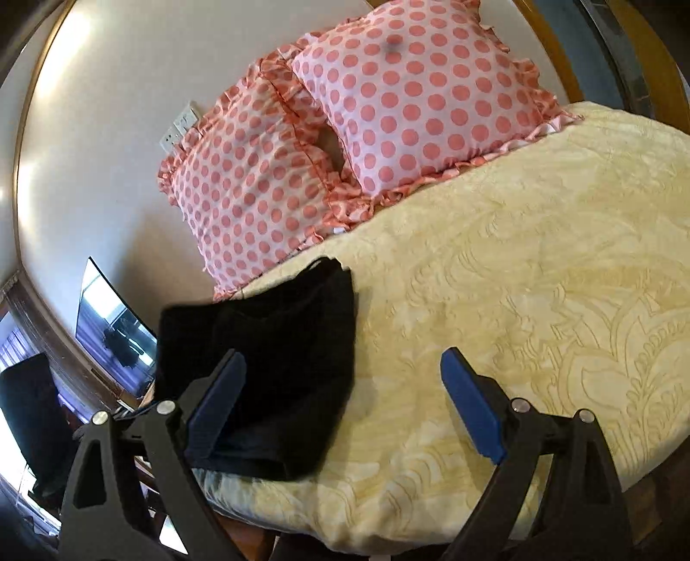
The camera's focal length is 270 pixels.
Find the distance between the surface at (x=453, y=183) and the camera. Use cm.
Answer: 34.6 cm.
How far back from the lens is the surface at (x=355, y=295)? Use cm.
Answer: 27.3 cm.
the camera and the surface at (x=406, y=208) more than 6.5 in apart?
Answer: Yes.
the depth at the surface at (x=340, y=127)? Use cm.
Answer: 43.7 cm.
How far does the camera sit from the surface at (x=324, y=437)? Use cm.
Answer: 14.9 cm.
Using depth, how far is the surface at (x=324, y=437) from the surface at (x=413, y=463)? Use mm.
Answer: 64 mm.
